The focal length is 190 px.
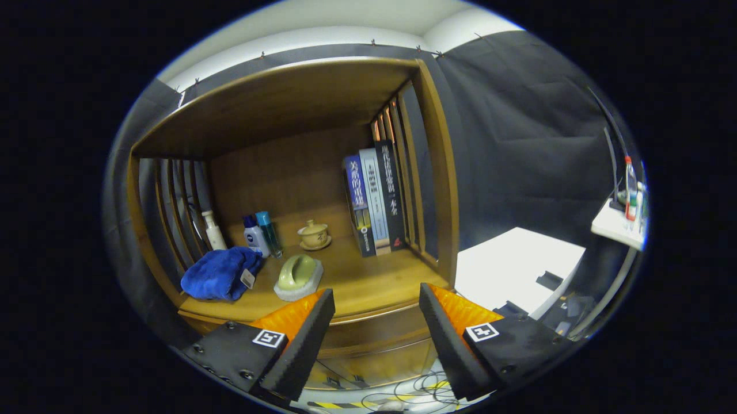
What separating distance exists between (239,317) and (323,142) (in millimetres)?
562

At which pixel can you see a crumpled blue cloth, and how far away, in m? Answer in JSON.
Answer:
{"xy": [219, 273], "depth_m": 0.262}

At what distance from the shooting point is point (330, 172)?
553 mm

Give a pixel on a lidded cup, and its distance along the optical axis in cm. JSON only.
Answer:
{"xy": [314, 234], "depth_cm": 47.8}

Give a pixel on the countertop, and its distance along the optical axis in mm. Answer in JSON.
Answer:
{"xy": [368, 276], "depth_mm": 339}

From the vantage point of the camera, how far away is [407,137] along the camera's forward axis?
309 millimetres

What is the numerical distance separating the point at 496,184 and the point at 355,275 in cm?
107.0

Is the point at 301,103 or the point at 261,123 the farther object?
the point at 261,123

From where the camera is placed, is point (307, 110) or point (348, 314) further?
point (307, 110)

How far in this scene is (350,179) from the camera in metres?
0.380

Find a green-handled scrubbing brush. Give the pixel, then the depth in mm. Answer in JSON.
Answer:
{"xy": [298, 276], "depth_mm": 302}

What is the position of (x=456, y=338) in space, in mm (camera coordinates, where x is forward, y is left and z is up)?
(64, -40, -68)

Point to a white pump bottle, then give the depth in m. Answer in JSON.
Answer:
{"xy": [214, 230], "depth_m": 0.395}

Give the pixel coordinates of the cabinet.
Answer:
[368, 365]

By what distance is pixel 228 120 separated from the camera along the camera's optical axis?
24.1 centimetres

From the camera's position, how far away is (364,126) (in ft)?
1.772

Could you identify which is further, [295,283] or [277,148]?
[277,148]

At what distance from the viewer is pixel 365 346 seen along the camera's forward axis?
0.251 meters

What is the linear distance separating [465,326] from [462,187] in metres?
1.113

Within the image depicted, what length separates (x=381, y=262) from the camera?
387 mm

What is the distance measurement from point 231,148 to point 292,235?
38.1 centimetres

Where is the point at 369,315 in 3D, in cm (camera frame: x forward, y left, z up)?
(23.5, 0.4, -16.6)

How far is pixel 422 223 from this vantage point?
0.346 meters
